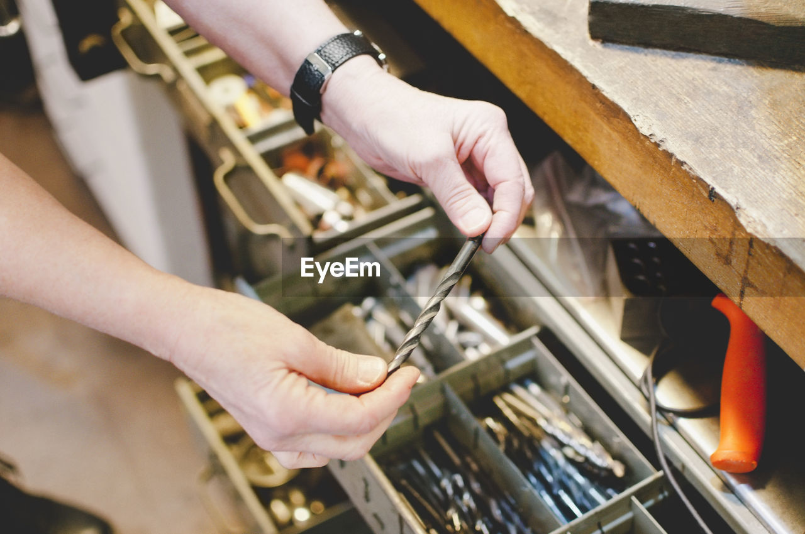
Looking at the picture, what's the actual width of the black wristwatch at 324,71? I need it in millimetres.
19 millimetres.

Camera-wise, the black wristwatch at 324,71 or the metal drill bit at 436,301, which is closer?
The metal drill bit.

